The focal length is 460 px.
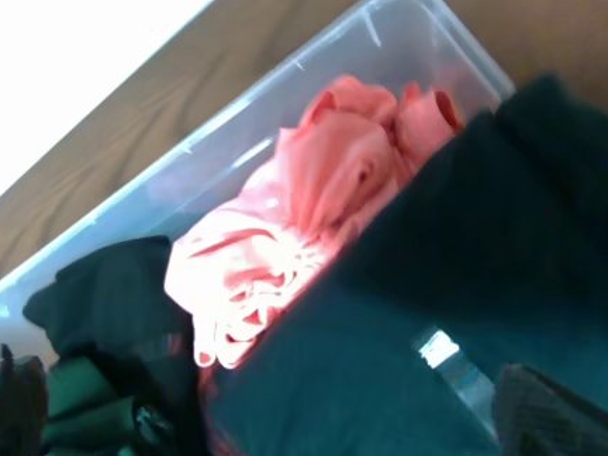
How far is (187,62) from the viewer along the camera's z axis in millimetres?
458

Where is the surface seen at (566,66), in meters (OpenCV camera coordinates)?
(0.182, -0.112, 0.329)

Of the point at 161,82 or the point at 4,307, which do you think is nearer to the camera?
the point at 4,307

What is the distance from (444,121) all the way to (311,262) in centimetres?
10.1

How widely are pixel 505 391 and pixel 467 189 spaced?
120 millimetres

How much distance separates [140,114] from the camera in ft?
1.537

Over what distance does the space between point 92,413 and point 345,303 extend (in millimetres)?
163

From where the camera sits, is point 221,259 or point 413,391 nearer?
point 413,391

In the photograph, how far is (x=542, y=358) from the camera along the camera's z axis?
0.193m

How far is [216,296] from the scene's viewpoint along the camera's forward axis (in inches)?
9.58

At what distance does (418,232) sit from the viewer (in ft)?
0.691

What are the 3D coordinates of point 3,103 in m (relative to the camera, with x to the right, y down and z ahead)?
(-0.297, -0.123, 0.428)

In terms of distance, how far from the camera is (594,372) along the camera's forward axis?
0.185 metres

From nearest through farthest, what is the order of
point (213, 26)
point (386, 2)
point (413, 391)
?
point (413, 391) → point (386, 2) → point (213, 26)

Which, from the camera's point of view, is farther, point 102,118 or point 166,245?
point 102,118

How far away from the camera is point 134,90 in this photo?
1.572 ft

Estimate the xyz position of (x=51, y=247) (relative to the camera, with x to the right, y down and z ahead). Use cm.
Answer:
(-17.0, 1.3, 29.5)

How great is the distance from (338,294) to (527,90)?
0.386 ft

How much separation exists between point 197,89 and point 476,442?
1.261 ft

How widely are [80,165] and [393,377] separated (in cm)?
42.7

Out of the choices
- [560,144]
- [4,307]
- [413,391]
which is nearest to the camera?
[560,144]

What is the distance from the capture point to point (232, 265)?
247 mm

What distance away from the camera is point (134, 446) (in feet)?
0.769
